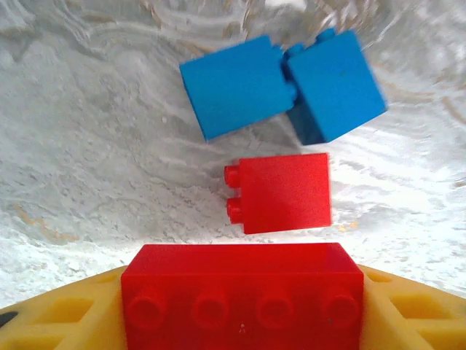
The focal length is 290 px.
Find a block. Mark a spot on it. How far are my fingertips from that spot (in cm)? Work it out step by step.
Where the fingertips would meet: at (240, 283), depth ≈ 9.3 cm
Block: at (237, 87), depth ≈ 11.4 cm
Ahead = object depth − fingertip depth = 11.4 − 9.3 = 2.1 cm
Right of the fingertips ≈ -0.1 cm
Down from the fingertips ≈ -7.0 cm
Straight-line distance = √(ahead² + right² + down²) = √(2.1² + (-0.1)² + (-7.0)²) = 7.3 cm
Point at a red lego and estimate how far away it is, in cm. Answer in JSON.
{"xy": [235, 297], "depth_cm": 7.2}
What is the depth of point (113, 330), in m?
0.072
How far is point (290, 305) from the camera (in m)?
0.070
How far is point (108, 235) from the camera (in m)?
0.142
